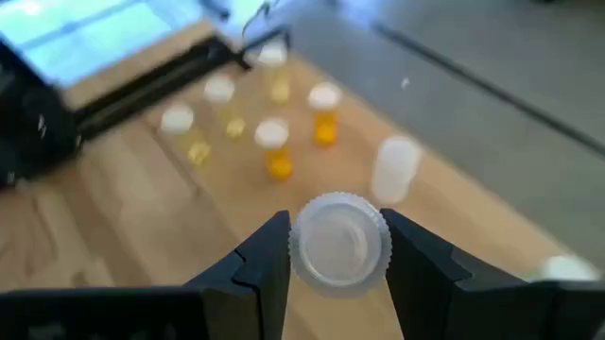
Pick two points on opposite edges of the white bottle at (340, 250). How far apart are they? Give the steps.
Actual size ≈ 3.1 cm
Endpoints: (340, 193), (340, 297)
Apparent size = 297 − 193 = 104 px
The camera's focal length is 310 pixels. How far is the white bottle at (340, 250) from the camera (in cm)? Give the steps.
Distance = focal length × actual size / apparent size = 310 × 3.1 / 104 = 9.2 cm
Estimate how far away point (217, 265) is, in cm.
6.7
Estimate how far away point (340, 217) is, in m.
0.093
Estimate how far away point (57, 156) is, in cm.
50.8
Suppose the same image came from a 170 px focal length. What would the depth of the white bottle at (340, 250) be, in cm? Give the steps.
Distance = focal length × actual size / apparent size = 170 × 3.1 / 104 = 5.1 cm
